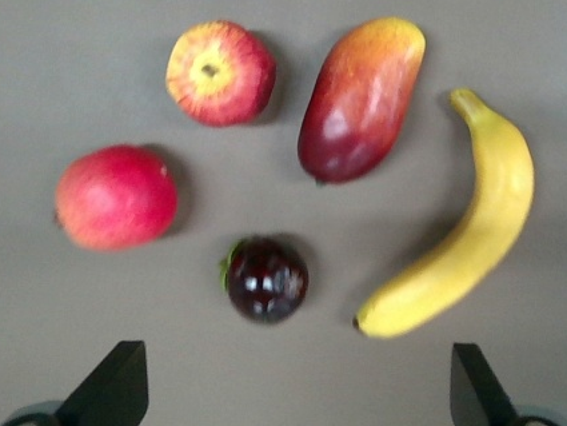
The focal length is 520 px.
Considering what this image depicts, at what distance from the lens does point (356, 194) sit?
38.9 cm

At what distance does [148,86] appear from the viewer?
1.306ft

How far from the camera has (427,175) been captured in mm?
378

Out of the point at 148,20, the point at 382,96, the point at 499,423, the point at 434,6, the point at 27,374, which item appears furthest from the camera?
the point at 27,374

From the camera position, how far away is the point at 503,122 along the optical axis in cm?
34.2

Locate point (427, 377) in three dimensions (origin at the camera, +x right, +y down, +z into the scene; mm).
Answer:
(115, 130, 410)

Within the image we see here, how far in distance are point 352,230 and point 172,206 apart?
0.135 metres

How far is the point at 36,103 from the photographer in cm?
41.6

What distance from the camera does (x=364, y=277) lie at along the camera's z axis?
15.82 inches

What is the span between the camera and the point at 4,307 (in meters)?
0.459

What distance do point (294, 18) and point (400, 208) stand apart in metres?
0.162

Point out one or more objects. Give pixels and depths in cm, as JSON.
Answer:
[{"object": "banana", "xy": [459, 227], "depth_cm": 36.1}, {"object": "dark plum", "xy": [267, 277], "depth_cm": 36.3}, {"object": "apple", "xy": [222, 71], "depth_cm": 32.5}, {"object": "mango-like fruit", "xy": [360, 98], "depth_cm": 32.0}, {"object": "plain red fruit", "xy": [118, 196], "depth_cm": 35.4}]

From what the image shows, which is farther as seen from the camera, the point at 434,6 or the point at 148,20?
the point at 148,20

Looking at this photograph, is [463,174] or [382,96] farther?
[463,174]

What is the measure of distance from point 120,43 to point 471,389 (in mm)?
361

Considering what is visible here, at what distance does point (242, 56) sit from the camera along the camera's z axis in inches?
12.69

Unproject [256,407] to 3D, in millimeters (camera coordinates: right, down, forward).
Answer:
(-21, 159, 440)

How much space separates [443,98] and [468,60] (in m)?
0.032
